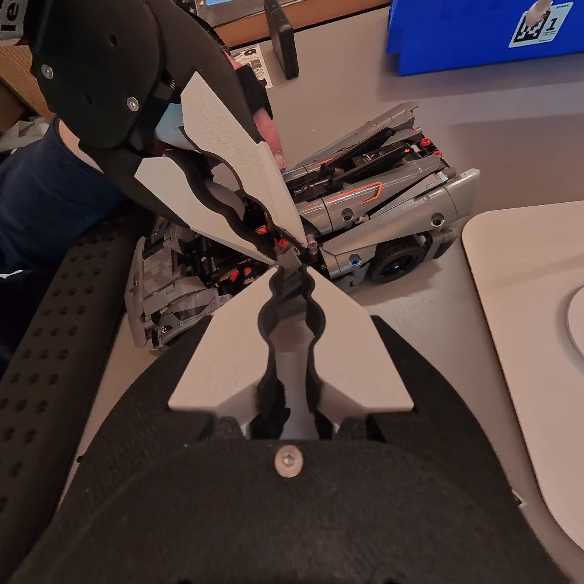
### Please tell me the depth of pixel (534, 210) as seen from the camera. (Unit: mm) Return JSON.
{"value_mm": 205}

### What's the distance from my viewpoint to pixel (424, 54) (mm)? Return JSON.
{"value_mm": 299}

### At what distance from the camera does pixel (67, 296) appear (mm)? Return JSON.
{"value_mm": 253}

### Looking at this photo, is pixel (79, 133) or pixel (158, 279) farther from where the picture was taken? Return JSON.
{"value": "pixel (158, 279)"}

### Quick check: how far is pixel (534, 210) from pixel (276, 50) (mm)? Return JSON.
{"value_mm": 449}

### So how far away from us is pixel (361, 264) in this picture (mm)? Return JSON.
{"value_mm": 171}

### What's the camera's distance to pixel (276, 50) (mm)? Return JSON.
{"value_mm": 405}

